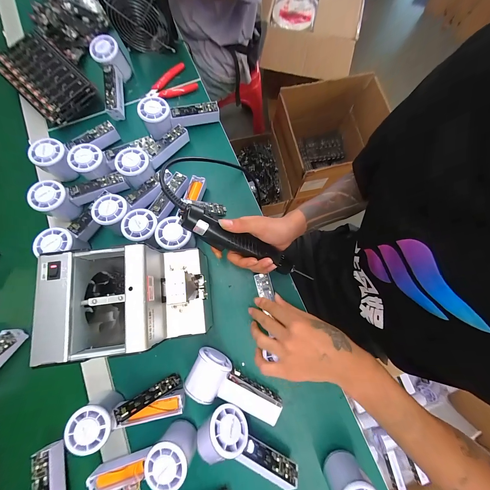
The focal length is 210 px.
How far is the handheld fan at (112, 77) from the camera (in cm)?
44.9
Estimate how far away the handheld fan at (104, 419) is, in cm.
31.6
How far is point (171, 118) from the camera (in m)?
0.399
